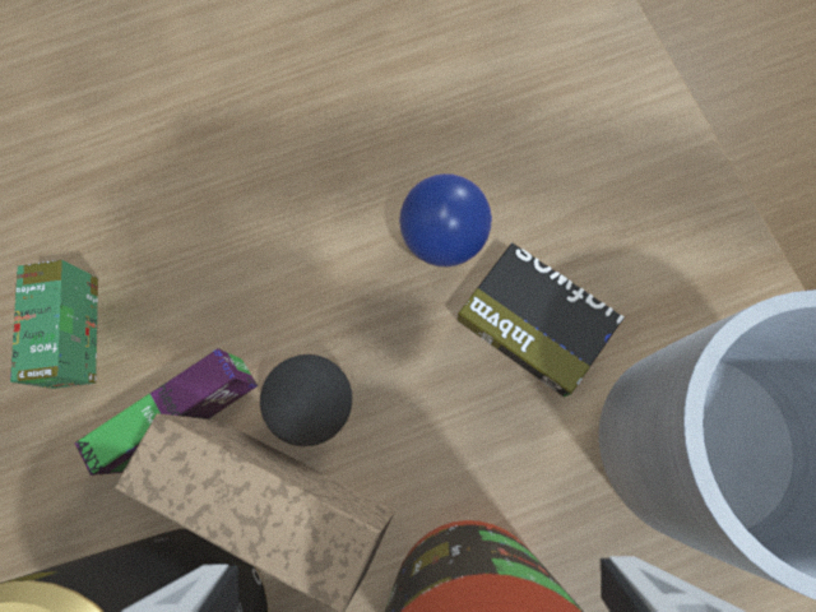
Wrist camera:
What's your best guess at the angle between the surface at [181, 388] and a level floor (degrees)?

0

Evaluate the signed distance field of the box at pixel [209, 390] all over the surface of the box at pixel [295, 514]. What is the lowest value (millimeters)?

5

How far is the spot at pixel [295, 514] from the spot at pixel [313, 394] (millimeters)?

50

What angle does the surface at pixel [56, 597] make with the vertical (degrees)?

45

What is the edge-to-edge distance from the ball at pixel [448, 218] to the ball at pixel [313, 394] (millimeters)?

61

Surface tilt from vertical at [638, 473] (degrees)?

1

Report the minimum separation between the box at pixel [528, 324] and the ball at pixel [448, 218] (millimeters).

9

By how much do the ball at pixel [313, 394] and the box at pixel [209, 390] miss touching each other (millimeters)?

9

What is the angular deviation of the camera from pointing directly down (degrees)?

15

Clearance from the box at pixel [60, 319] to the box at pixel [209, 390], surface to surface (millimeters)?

31

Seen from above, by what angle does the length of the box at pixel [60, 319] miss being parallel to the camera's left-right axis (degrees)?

83

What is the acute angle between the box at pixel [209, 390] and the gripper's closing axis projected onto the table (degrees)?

33

